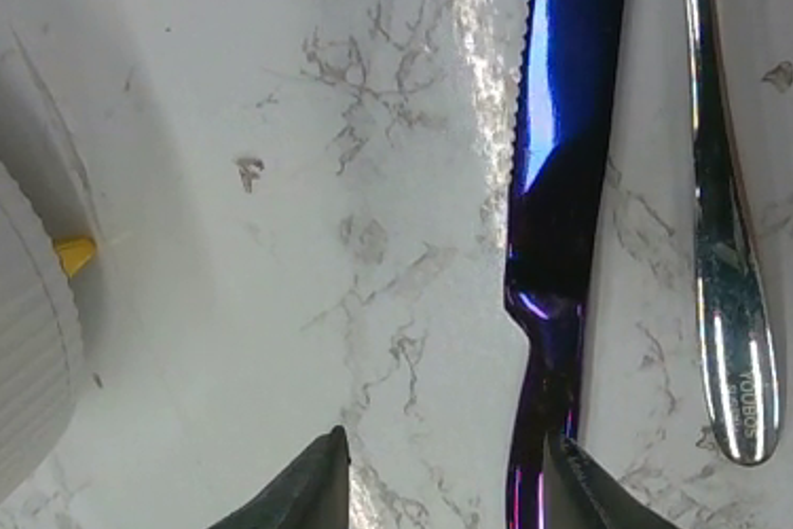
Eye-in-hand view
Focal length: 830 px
Query: Still short of the knife located at column 569, row 66 after the jaws advance 4 centimetres straight ahead?
[1] No
[2] Yes
Result: [2]
Query: How far laterally do the gripper fingers have to travel to be aligned with the knife located at column 569, row 66?
[1] left 2.4 centimetres
[2] right 2.4 centimetres
Result: [2]
